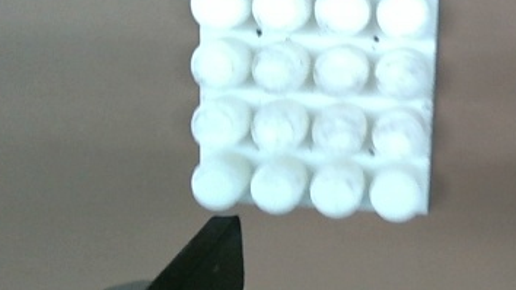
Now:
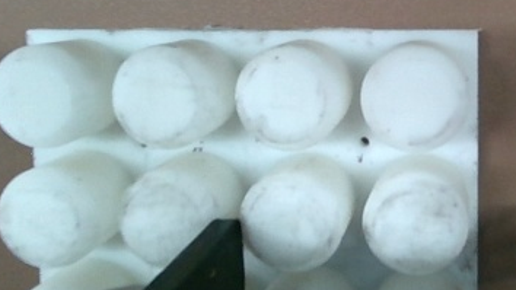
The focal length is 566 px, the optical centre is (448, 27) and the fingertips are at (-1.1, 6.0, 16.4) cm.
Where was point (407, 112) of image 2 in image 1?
[399, 22]
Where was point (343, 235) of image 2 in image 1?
[365, 82]
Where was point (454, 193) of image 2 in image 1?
[420, 62]
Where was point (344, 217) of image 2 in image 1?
[365, 73]
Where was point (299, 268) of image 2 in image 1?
[342, 98]
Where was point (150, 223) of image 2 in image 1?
[269, 70]
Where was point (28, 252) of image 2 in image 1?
[207, 82]
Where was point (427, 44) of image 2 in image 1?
out of view
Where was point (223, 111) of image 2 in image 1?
[306, 18]
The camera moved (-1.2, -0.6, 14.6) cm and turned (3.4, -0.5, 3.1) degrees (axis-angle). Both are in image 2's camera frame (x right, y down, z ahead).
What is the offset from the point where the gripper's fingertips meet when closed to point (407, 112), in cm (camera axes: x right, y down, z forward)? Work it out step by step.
Match in image 1: (399, 22)
Lens distortion: small
Without the rotation = (399, 22) rotated by (-3.4, 0.5, -3.1) degrees = (405, 58)
Parallax in y = 58 − 112 = -54 px
Pixels from centre = 58 − 27 = 31 px
Depth = (focal length × move down − pixels from centre × move ahead) ÷ parallax = (566 × (-0.6) − 31 × 14.6) ÷ (-54) = (-339.6 − 452.6) ÷ (-54) = -792.2 ÷ (-54) = 14.7 cm
Right of the camera = (x − centre x) × depth ÷ focal length = (407 − 448) × 14.7 ÷ 566 = -1.1 cm
Down from the camera = (y − centre y) × depth ÷ focal length = (112 − 27) × 14.7 ÷ 566 = 2.2 cm
From the fingertips = (right, down, depth) − fingertips = (-1.1, 2.2, 14.7) − (-1.1, 6.0, 16.4) = (0.0, -3.8, -1.7) cm
If I closed now, would that point be between the fingertips? no
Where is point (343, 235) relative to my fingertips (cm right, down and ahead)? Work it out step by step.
Match in image 1: (365, 82)
Lens distortion: small
Without the rotation = (365, 82) rotated by (-3.4, 0.5, -3.1) degrees = (373, 120)
Parallax in y = 120 − 235 = -115 px
Pixels from centre = 120 − 27 = 93 px
Depth = (focal length × move down − pixels from centre × move ahead) ÷ parallax = (566 × (-0.6) − 93 × 14.6) ÷ (-115) = (-339.6 − 1357.8) ÷ (-115) = -1697.4 ÷ (-115) = 14.8 cm
Right of the camera = (x − centre x) × depth ÷ focal length = (343 − 448) × 14.8 ÷ 566 = -2.7 cm
Down from the camera = (y − centre y) × depth ÷ focal length = (235 − 27) × 14.8 ÷ 566 = 5.4 cm
From the fingertips = (right, down, depth) − fingertips = (-2.7, 5.4, 14.8) − (-1.1, 6.0, 16.4) = (-1.6, -0.6, -1.6) cm
If I closed now, would that point be between the fingertips? yes
